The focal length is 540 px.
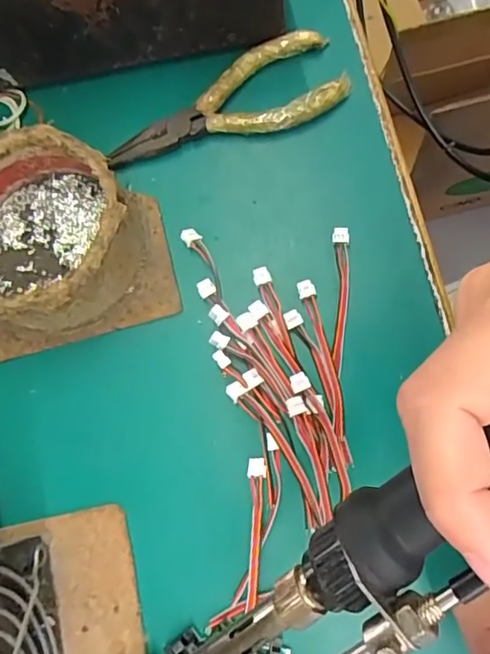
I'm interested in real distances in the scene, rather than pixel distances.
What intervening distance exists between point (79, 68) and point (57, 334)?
0.14 meters

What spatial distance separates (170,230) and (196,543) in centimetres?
14.6

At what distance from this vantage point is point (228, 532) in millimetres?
243

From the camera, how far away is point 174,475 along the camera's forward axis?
0.25 metres

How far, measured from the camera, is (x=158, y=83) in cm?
30.0

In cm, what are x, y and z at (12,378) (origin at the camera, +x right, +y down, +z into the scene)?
(-10.9, 2.4, 26.9)

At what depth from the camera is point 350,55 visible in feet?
0.92

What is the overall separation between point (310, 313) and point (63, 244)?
125 millimetres

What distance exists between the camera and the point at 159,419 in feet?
0.85

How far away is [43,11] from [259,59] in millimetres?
103

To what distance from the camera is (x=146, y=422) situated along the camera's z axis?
25.9cm

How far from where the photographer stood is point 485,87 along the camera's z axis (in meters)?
0.84

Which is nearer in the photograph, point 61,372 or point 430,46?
point 61,372

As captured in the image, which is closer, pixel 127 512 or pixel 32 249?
pixel 127 512

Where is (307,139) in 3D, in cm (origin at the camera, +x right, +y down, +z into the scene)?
(3.3, -9.7, 27.2)

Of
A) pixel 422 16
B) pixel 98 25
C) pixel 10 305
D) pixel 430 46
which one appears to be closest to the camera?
pixel 10 305

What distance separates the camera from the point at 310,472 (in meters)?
0.24

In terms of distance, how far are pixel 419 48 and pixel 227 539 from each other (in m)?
0.66

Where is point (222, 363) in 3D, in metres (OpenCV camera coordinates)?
(-0.010, 0.017, 0.247)

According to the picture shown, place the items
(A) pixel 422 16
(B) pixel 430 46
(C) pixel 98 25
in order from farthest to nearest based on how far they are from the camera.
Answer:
(A) pixel 422 16 → (B) pixel 430 46 → (C) pixel 98 25

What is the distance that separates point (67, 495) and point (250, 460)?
0.276ft

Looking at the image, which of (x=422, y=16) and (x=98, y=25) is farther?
(x=422, y=16)

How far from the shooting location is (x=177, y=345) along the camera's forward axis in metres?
0.26
